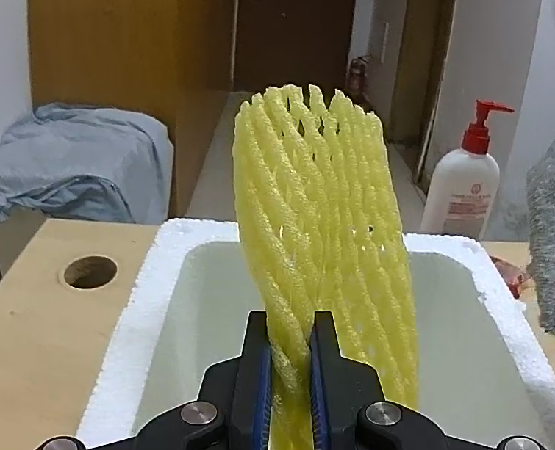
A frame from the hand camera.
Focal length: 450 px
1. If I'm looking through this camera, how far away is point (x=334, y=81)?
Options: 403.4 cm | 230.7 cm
403.4 cm
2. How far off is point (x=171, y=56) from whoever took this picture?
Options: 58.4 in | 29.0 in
58.4 in
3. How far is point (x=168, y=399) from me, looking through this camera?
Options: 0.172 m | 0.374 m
0.172 m
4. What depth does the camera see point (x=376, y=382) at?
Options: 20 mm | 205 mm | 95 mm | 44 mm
95 mm
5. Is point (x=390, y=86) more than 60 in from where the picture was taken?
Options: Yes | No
Yes
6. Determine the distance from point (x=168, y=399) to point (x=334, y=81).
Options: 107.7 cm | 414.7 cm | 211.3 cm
414.7 cm
